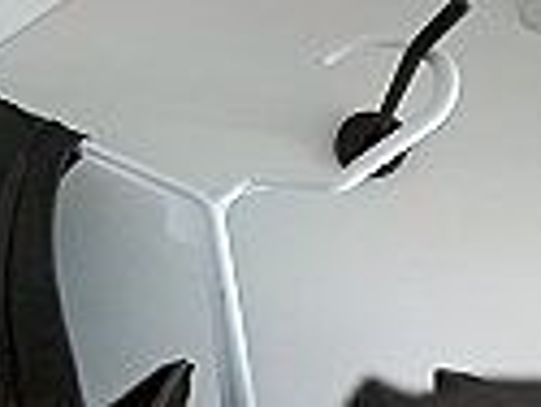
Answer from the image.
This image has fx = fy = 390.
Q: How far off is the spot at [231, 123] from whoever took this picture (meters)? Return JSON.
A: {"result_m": 0.230}
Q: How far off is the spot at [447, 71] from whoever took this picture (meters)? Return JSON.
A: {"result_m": 0.229}
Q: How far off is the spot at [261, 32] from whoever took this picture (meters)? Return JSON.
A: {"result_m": 0.248}
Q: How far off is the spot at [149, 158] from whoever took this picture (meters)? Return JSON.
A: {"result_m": 0.225}
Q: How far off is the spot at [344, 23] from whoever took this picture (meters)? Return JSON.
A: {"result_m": 0.247}
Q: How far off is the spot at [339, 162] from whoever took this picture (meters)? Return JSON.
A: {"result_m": 0.218}
